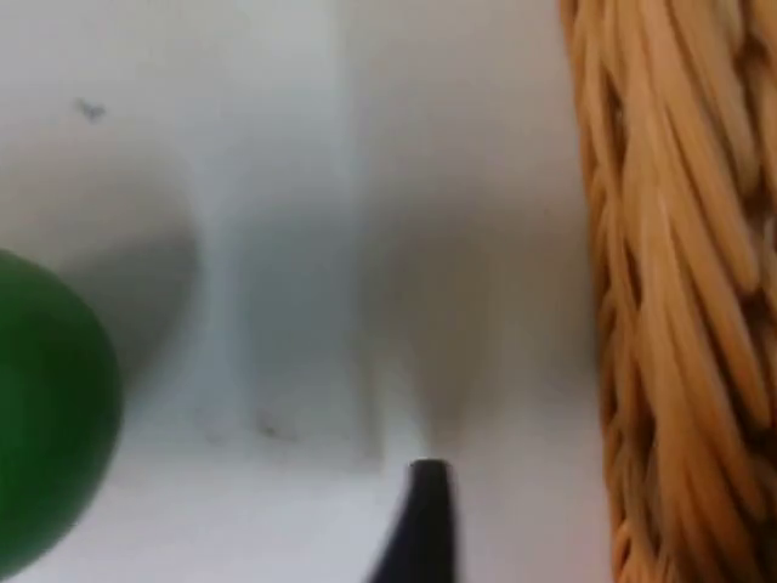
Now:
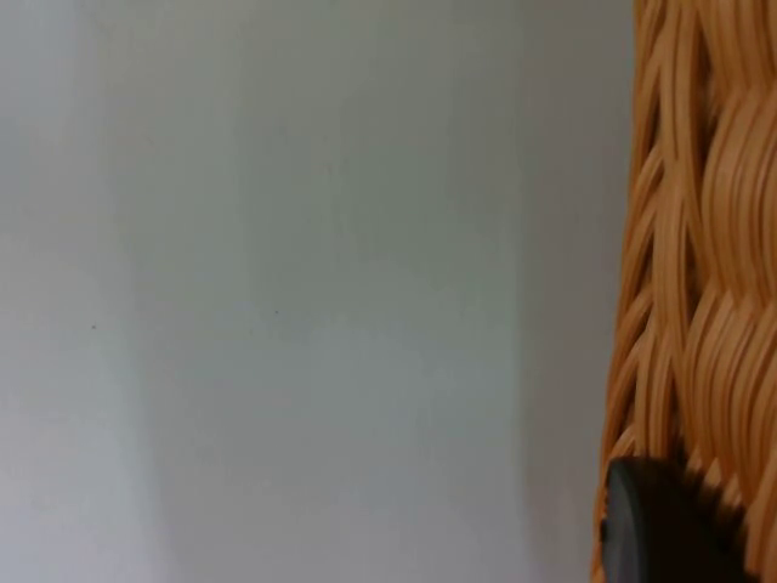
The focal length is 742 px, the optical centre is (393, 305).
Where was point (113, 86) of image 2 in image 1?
out of view
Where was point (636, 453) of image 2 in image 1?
moved
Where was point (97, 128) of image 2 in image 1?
out of view
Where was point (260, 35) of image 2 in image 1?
out of view
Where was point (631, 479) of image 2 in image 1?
on the gripper
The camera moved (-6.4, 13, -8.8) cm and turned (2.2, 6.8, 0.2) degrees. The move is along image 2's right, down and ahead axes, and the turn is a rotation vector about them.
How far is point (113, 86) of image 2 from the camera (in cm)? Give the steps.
In image 1: out of view, so can't triangulate
Depth ≈ 18.7 cm
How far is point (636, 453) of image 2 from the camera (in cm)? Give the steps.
In image 1: it moved, so can't triangulate
Depth ≈ 13.1 cm
